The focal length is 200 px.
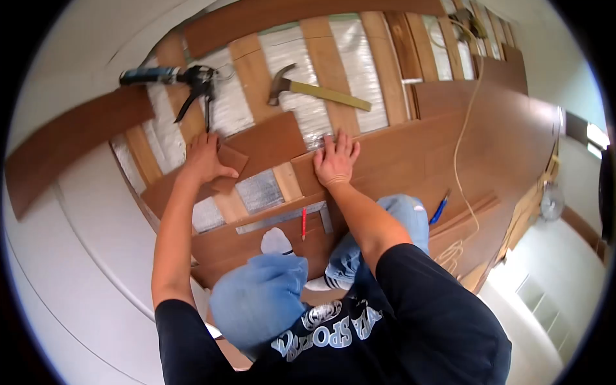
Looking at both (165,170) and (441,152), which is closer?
(165,170)

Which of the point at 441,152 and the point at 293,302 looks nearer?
the point at 293,302

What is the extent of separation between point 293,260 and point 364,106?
50.9 cm

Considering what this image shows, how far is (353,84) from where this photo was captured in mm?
518

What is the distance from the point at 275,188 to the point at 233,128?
21.9 cm

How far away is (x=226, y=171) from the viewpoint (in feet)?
1.60

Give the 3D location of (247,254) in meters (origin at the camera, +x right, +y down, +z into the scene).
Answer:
(-0.212, 0.214, 0.656)

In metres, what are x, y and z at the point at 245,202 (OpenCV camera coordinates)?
(-0.194, 0.031, 0.607)

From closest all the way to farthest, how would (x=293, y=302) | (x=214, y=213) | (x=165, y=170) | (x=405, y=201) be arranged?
(x=293, y=302), (x=405, y=201), (x=165, y=170), (x=214, y=213)

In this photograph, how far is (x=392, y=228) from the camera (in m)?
0.32

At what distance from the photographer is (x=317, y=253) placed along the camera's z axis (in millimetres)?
719

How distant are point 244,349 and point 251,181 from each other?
1.474 feet

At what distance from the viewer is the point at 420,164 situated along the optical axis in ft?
2.15

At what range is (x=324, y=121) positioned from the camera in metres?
0.55

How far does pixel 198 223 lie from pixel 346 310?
546 millimetres

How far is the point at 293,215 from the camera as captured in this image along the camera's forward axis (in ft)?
2.04

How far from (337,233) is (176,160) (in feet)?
1.95

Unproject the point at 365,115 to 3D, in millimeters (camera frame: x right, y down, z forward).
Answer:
(177, -239, 570)

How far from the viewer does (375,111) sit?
0.56m

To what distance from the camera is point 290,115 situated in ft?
1.61

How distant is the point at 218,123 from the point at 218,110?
36 mm

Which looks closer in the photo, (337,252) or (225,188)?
(225,188)

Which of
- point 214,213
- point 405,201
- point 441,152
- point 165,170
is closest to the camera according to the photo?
point 405,201
